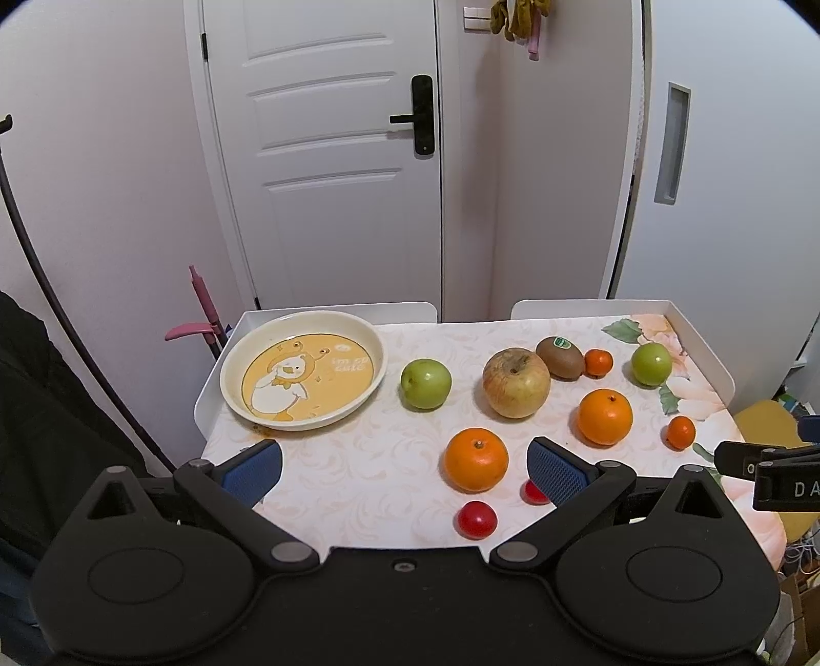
Out of the large yellowish apple at (516, 378) and the cream oval dish at (303, 371), which is closer in?
A. the cream oval dish
B. the large yellowish apple
B
Width across the green apple at (425, 378), please.
A. 12 centimeters
B. 8 centimeters
C. 5 centimeters
C
What's the minimum gripper opening that fits around the large yellowish apple at (516, 378)?
A. 15 centimeters
B. 7 centimeters
B
Please give distance of the green apple at (425, 378) from the kiwi at (562, 357).
A. 17 centimeters
B. 55 centimeters
C. 99 centimeters
D. 30 centimeters
A
